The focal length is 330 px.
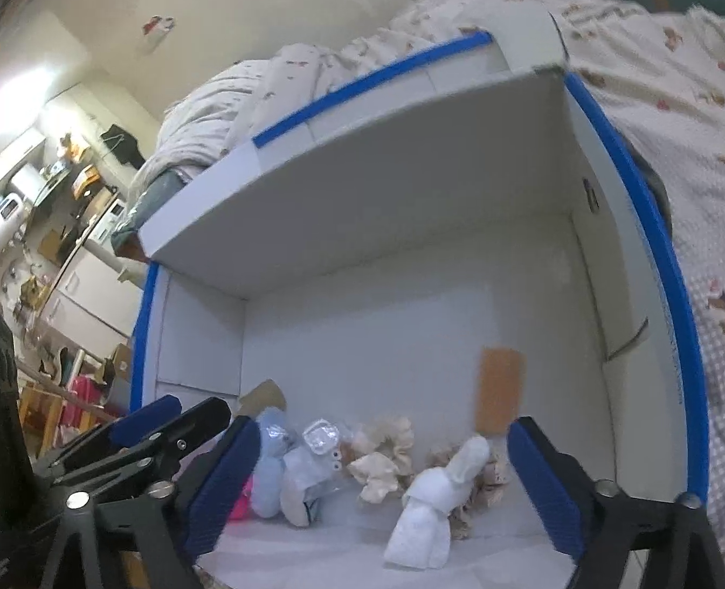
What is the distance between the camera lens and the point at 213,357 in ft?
0.999

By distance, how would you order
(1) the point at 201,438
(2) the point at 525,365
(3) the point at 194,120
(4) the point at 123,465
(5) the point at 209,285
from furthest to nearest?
(3) the point at 194,120 → (5) the point at 209,285 → (2) the point at 525,365 → (1) the point at 201,438 → (4) the point at 123,465

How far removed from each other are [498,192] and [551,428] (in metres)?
0.153

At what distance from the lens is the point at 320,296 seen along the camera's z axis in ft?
0.984

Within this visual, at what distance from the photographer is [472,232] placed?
0.238 m

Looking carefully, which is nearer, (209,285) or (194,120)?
(209,285)

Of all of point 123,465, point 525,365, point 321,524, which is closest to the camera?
point 123,465

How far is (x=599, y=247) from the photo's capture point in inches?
5.99

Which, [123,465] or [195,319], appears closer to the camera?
[123,465]

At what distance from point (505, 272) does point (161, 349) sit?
289mm

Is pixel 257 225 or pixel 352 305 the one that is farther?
pixel 352 305

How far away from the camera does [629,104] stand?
0.286m

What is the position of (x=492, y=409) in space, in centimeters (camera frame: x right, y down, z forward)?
(8.2, 7.2, 18.9)

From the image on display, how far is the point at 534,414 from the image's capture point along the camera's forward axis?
175 mm

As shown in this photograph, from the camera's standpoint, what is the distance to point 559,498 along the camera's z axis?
0.058 m

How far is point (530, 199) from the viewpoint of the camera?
7.73 inches

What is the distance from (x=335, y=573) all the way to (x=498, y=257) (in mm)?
229

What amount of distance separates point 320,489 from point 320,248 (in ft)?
0.622

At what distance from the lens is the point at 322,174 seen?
19.0 cm

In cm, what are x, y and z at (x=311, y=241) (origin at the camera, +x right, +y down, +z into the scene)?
(-4.0, -4.2, 25.8)

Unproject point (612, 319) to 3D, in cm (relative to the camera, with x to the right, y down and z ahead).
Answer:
(13.9, 1.0, 14.7)

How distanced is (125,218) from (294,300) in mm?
444

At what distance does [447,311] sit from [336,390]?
0.108 metres
